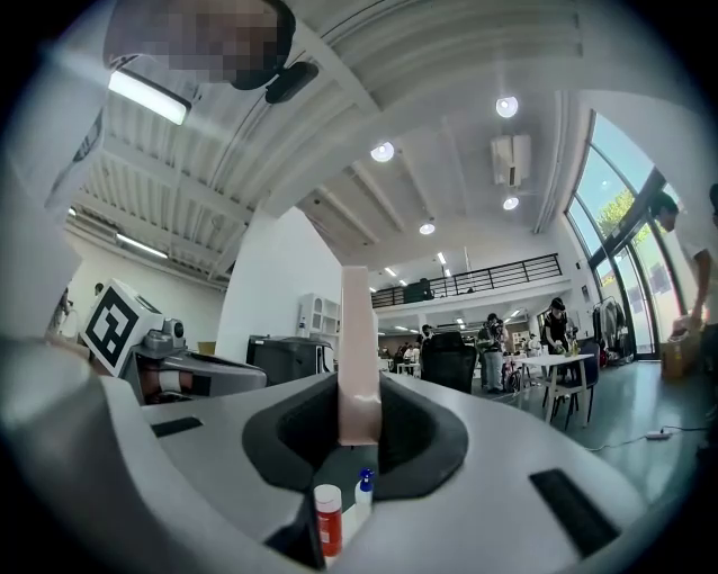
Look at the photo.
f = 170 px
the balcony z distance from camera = 16 feet
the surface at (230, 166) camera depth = 4 feet
